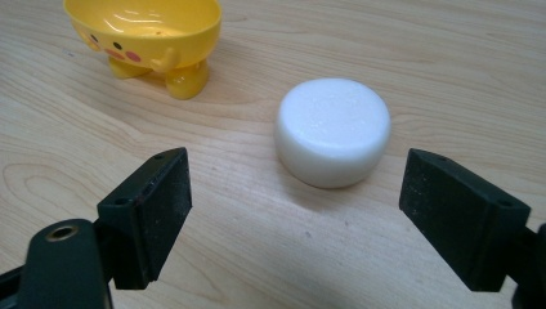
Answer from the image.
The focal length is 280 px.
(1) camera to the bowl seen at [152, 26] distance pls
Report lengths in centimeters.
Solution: 22.9 cm.
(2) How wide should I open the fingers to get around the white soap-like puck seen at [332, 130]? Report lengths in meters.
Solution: 0.061 m.
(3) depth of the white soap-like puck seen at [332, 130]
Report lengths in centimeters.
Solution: 14.8 cm.
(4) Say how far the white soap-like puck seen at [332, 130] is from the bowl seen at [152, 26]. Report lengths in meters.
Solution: 0.179 m.
